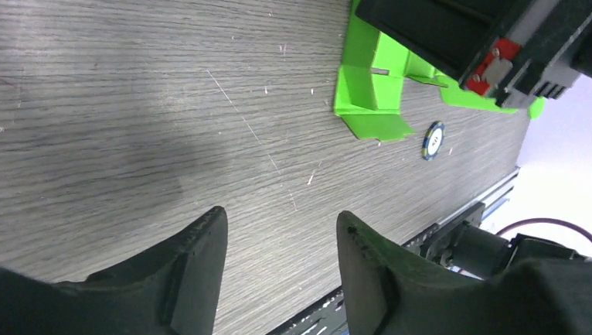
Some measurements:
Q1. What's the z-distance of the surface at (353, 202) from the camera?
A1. Around 26.9 cm.

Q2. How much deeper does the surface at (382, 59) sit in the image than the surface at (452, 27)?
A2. Around 8.0 cm.

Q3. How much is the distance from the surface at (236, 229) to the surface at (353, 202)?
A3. Around 11.4 cm.

